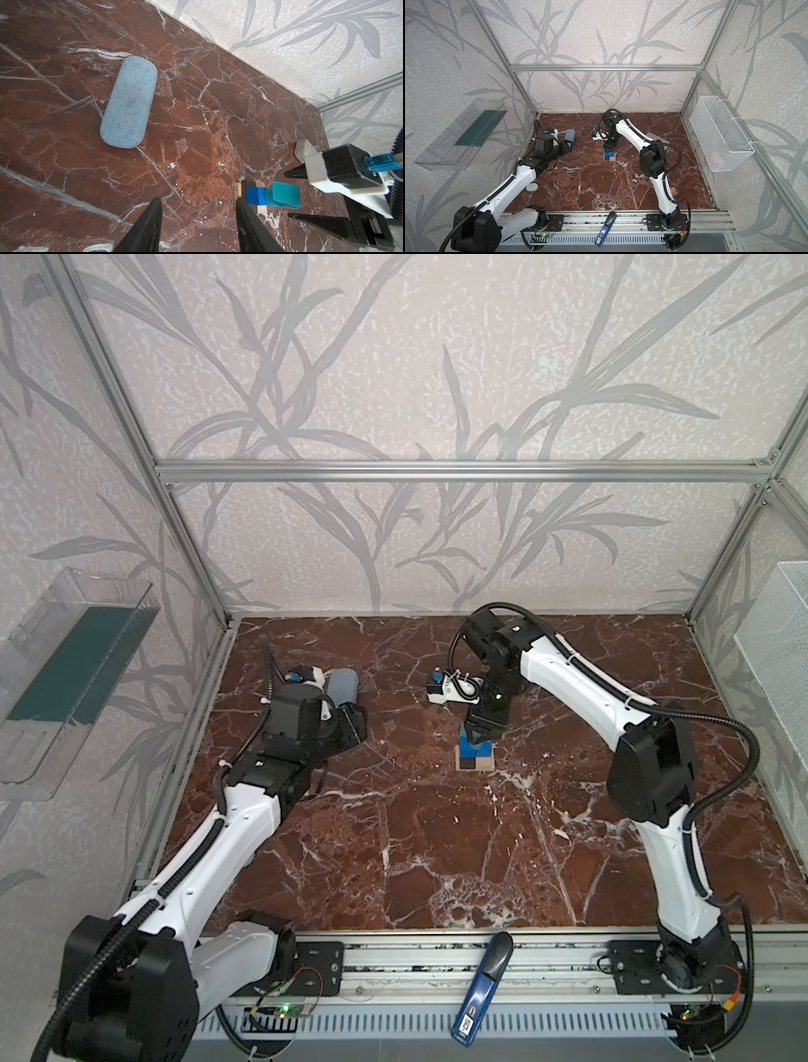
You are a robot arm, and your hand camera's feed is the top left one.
Query: 90 mm forward along the gripper axis — would that still leave it short of the grey-blue case near (128, 102)?
A. Yes
B. No
Result: A. Yes
Query: Does the grey-blue case near (128, 102) sit on the left-hand side of the gripper in this picture?
A. No
B. Yes
Result: B. Yes
